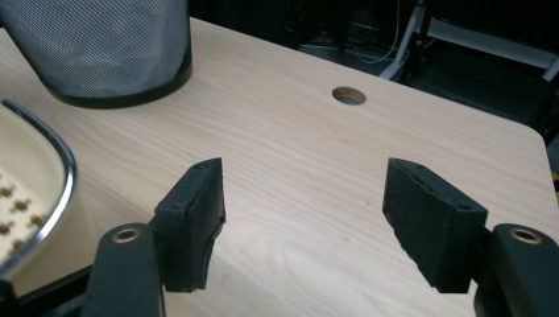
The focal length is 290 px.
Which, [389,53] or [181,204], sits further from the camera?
[389,53]

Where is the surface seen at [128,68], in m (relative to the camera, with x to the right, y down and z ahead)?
(-0.168, -0.101, 0.319)

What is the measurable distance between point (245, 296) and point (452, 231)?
169 mm

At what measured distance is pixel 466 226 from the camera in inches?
2.61

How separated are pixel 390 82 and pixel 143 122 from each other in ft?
1.190

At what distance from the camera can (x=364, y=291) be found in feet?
0.692

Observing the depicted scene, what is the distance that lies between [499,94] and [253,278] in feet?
3.373

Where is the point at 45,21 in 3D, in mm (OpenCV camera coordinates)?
(-222, -129, 270)

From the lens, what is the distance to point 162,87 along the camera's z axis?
358mm

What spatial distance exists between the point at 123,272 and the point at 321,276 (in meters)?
0.186

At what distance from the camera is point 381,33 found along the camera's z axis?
205.0cm

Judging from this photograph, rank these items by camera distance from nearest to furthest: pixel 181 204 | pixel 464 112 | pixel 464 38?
pixel 181 204 → pixel 464 112 → pixel 464 38

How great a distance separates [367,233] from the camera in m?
0.247

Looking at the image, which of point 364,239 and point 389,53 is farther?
point 389,53

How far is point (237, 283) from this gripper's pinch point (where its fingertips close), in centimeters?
13.3

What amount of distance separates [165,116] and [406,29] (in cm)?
184.2

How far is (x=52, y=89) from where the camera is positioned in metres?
0.334

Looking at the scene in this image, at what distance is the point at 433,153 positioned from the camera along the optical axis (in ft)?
1.092

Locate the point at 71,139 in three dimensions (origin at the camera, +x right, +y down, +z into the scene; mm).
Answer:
(-217, -20, 298)

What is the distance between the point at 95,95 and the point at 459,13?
89.1cm

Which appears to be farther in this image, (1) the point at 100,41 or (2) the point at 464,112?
(2) the point at 464,112

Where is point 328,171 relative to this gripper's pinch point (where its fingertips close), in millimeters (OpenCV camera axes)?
(43, 7, 185)

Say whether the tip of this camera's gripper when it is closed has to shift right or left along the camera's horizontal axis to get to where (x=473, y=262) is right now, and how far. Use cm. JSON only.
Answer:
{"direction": "right", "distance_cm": 3.8}

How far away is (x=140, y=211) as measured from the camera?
0.797 ft

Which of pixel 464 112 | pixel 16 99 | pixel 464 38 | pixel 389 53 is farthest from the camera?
pixel 389 53

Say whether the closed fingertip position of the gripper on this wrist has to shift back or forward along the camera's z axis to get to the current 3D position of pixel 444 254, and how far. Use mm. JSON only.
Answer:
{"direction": "back", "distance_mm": 43}

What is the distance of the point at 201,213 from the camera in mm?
75
